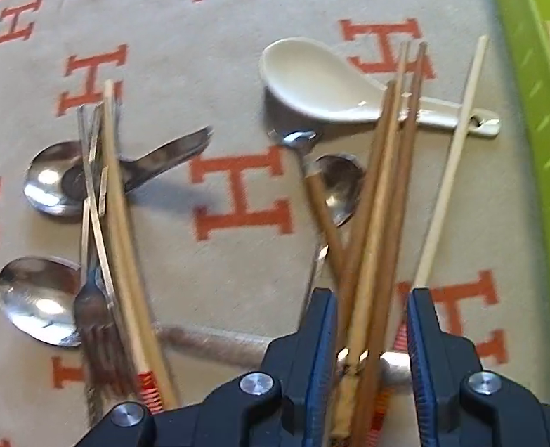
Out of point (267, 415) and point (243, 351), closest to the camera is point (267, 415).
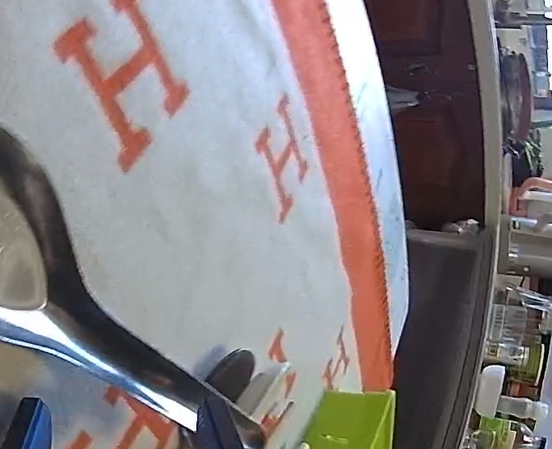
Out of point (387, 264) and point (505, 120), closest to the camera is point (387, 264).
